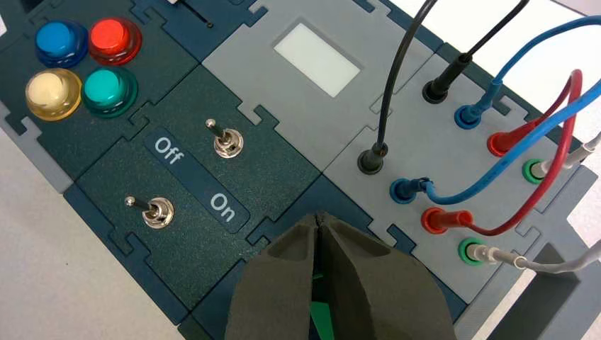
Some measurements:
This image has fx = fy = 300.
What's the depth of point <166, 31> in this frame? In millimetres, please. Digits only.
186
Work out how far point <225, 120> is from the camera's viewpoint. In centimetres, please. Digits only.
17.3
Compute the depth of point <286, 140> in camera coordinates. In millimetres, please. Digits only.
169
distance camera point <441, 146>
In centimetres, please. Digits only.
16.5
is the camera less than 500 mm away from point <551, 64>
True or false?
True.
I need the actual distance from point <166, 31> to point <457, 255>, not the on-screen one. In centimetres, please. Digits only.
21.1
